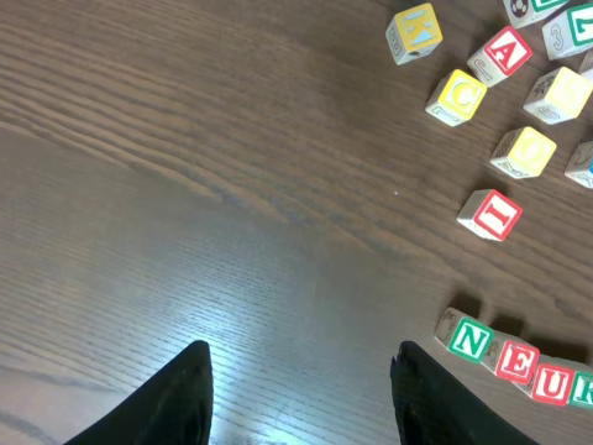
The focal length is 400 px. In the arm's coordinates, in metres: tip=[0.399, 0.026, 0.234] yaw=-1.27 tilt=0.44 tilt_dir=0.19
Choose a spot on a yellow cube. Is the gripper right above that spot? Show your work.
Yellow cube: pixel (525, 148)
Going straight down, the gripper lands at: (283, 258)
Offset right in the image ≈ 0.186 m
Offset up in the image ≈ 0.088 m
Image right, in the arm's axes = (cos(yaw), sin(yaw)) = (cos(-1.27), sin(-1.27)) = (0.296, -0.955)
Image up, in the arm's axes = (-sin(yaw), cos(yaw)) = (0.955, 0.296)
Move = offset right · image right + offset up · image up = 0.186 · (0.296, -0.955) + 0.088 · (0.955, 0.296) = (0.139, -0.152) m
Target = tip + move = (0.399, 0.026) + (0.139, -0.152) = (0.538, -0.126) m
Distance to move = √(0.139² + (-0.152)²) = 0.206 m
Lined up (within 0.02 m)? 0.206 ≥ 0.02, so no
